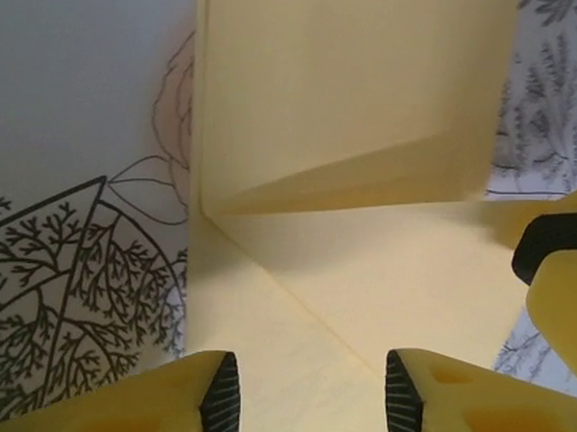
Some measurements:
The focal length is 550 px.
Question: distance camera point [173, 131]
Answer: 8.7 cm

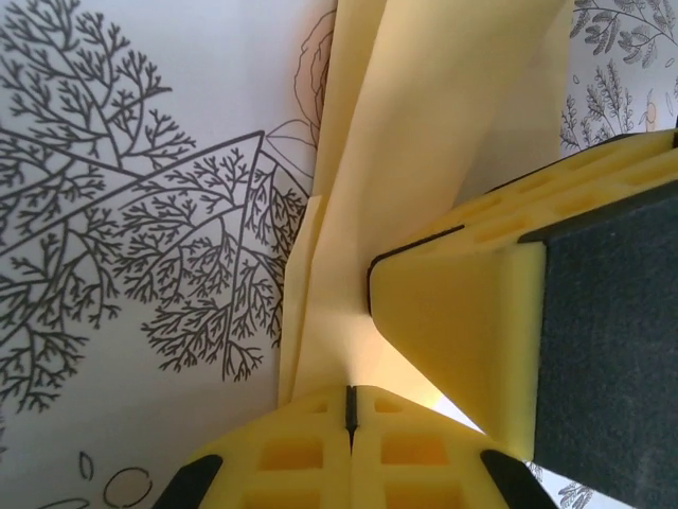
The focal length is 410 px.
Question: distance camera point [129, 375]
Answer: 7.0 cm

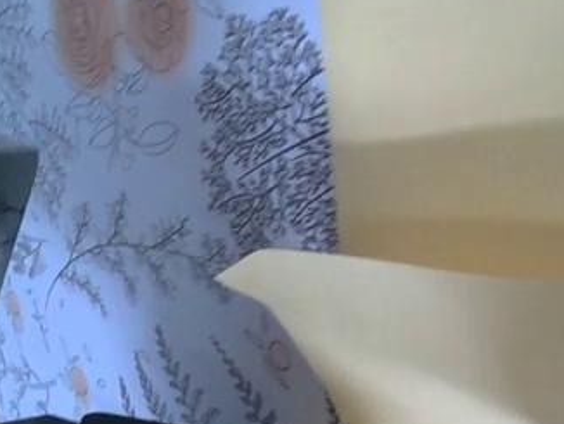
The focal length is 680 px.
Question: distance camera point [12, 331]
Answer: 30.6 cm

